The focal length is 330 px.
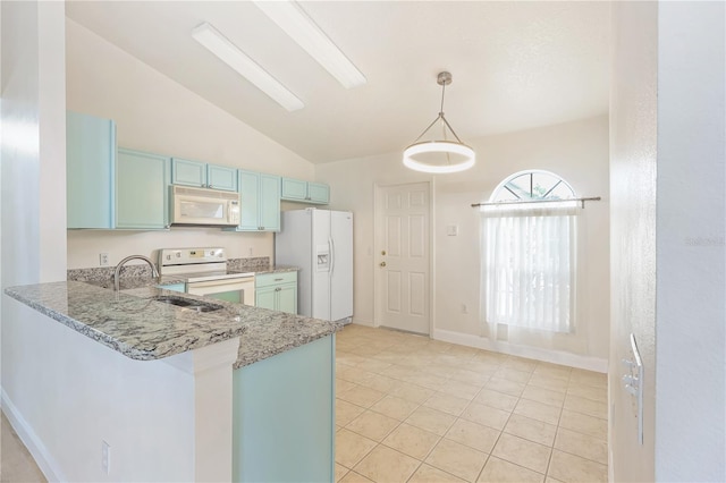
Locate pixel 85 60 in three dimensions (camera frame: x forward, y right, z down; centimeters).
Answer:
(314, -263, -172)

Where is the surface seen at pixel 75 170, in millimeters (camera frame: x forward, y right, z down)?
(2598, -2256, -556)

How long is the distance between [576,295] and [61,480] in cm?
414

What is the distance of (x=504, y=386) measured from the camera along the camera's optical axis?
3.04 meters

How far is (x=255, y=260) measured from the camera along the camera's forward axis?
461 cm

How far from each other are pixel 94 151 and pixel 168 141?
1.06m

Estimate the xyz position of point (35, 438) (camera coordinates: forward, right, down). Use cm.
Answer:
(197, -195, 117)

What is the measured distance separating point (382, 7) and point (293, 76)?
1.27 metres

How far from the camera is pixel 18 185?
2250mm

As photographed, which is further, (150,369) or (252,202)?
(252,202)

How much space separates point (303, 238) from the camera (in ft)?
14.8

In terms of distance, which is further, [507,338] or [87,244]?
[507,338]

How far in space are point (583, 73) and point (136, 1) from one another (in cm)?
371

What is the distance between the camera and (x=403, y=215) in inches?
186

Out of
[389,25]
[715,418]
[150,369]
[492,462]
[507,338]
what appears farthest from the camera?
[507,338]

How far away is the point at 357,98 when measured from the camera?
3.52 m

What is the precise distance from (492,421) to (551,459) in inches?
18.1

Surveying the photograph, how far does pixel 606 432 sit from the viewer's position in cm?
231

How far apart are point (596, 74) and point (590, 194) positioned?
3.77 feet

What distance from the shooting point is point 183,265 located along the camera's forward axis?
3.75 m

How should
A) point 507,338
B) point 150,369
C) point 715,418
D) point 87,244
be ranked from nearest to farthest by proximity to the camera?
point 715,418 → point 150,369 → point 87,244 → point 507,338

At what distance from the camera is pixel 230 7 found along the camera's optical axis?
2643 millimetres
